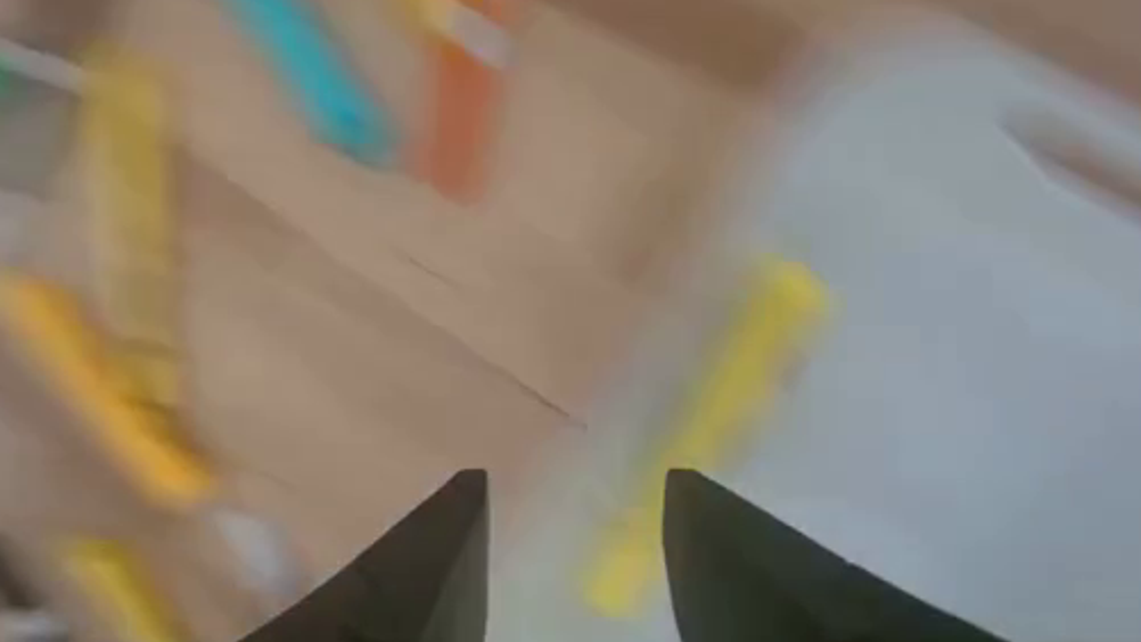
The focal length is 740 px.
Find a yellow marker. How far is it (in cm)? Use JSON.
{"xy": [780, 317], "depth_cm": 23.5}
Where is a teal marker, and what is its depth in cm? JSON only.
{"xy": [274, 7], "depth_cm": 27.9}
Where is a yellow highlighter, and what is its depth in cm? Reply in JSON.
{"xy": [30, 306], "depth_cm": 32.0}
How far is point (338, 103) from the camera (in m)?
0.28
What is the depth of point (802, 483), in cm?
23.4
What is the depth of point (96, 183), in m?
0.31
